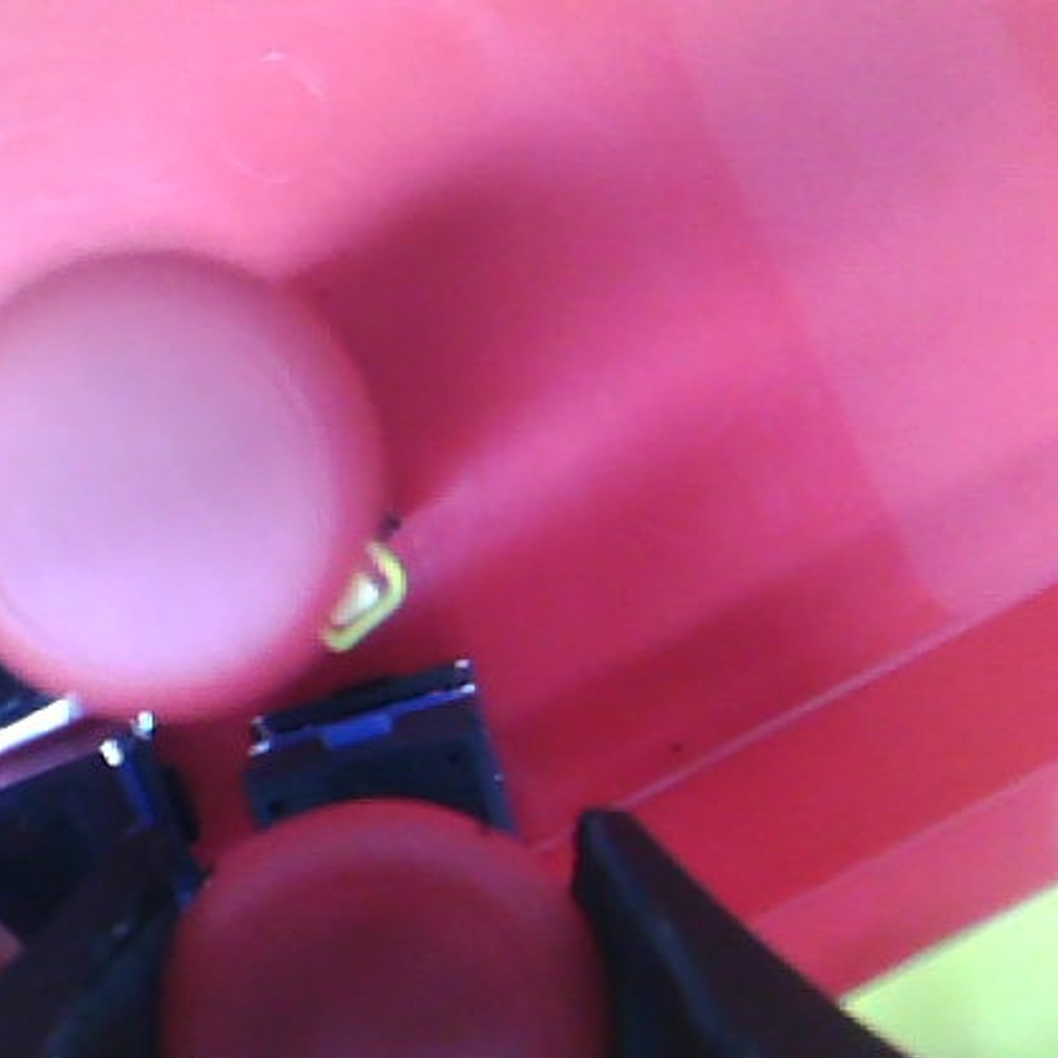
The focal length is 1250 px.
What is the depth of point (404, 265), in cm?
17.3
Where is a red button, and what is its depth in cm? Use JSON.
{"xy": [386, 1028], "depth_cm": 9.5}
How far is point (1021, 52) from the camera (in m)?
0.170
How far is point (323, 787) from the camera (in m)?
0.141
